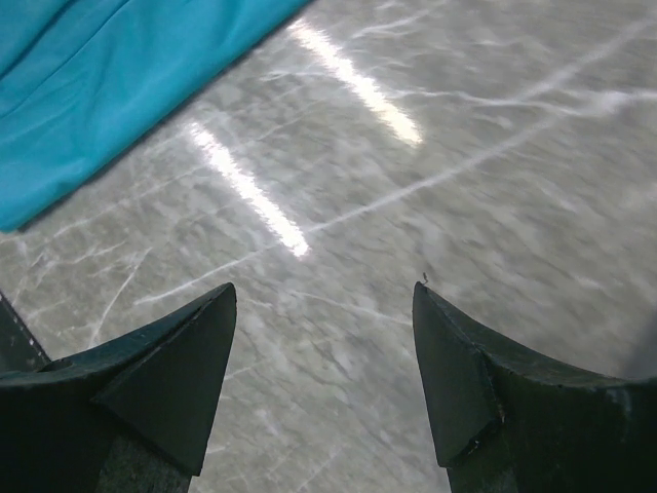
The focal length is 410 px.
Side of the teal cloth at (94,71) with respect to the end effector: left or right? The teal cloth at (94,71)? left.
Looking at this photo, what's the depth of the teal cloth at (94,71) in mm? About 317 mm from the camera.
